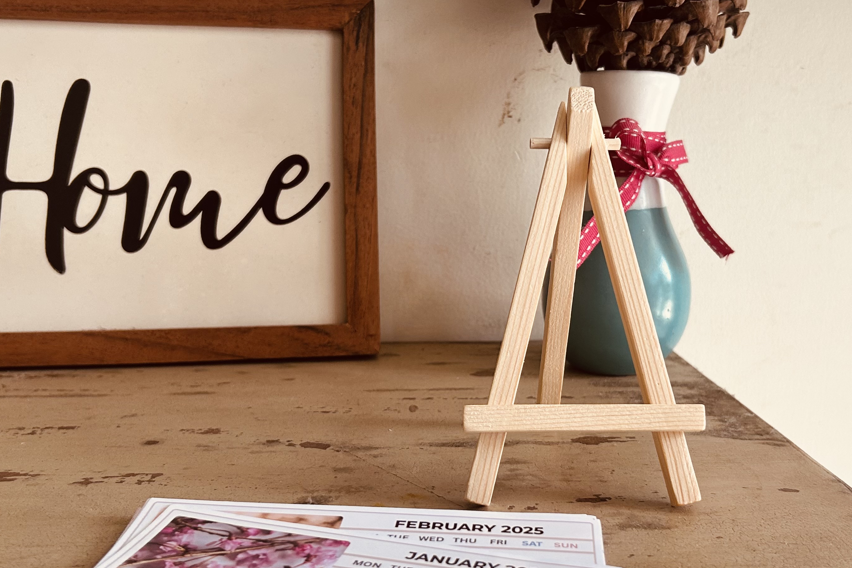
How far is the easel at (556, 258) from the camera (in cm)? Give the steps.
Opposite edges: (577, 87), (690, 502)
Actual size ≈ 14.9 cm
Apparent size = √((690 − 577)² + (502 − 87)²) = 430 px
Focal length ≈ 950 px
Depth = focal length × actual size / apparent size = 950 × 14.9 / 430 = 32.9 cm
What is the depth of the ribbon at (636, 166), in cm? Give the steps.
Opposite edges: (578, 250), (733, 250)
Actual size ≈ 7.2 cm
Apparent size = 733 − 578 = 155 px
Depth = focal length × actual size / apparent size = 950 × 7.2 / 155 = 44.1 cm
